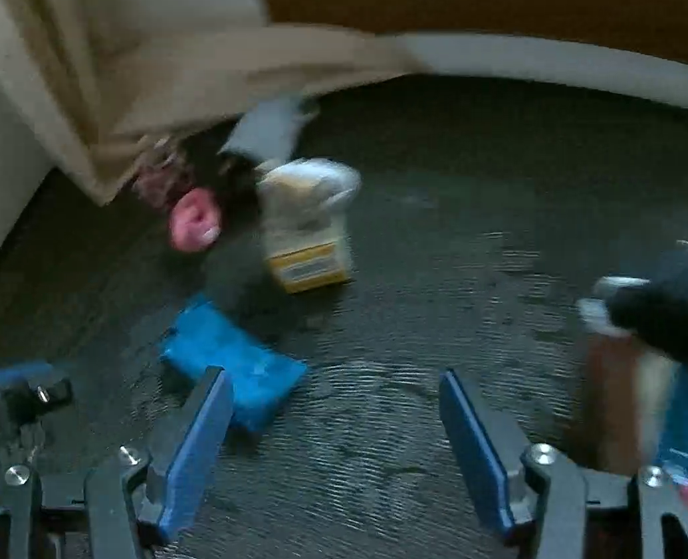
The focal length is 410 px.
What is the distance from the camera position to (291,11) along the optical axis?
35.8cm

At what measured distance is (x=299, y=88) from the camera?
31.8cm

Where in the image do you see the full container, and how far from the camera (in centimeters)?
(615, 399), 16.6 centimeters

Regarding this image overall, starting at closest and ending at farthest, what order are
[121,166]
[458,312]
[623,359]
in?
[623,359], [458,312], [121,166]

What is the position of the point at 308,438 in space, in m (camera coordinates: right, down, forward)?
(-0.019, 0.088, 0.214)

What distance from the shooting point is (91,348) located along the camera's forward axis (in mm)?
276

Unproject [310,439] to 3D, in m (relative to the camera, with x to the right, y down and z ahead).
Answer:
(-0.018, 0.089, 0.214)

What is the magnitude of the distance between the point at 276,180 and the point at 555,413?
19.7 cm

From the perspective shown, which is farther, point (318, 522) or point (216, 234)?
point (216, 234)

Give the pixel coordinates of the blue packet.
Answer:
(234, 367)

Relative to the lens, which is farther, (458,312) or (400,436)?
(458,312)

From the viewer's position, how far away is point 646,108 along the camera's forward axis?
11.18 inches

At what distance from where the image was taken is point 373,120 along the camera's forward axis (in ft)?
1.104

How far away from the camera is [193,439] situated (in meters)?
0.085

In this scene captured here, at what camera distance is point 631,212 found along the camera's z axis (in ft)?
0.784

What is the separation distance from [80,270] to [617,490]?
1.331 ft

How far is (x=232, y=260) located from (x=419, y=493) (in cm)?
20.1

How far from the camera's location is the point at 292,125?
1.019 ft

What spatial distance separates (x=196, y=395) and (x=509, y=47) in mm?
393
